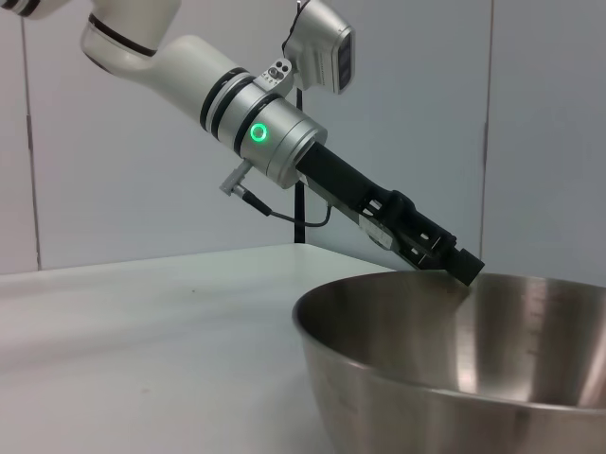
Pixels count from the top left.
Along the viewing direction, how far away is point 93,240, in m? Return JSON.

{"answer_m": 0.816}

Along the viewing direction, how far away is point 235,270, in m? Return JSON.

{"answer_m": 0.807}

Along the viewing direction, how far away is point 242,261, in m? Return JSON.

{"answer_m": 0.862}

Along the viewing direction, how far away is point 538,335, in m? Return JSON.

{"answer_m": 0.364}

Along the viewing direction, how far away is point 64,347, in m? Return JSON.

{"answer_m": 0.505}

Along the viewing direction, how far away is point 111,184, in m? Return JSON.

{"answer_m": 0.813}

From this vantage point, how far off is point 538,180, in m? Return JSON.

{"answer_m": 0.594}

Checking: how far is point 538,180 from point 235,270, in m? Return JSON.

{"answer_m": 0.415}

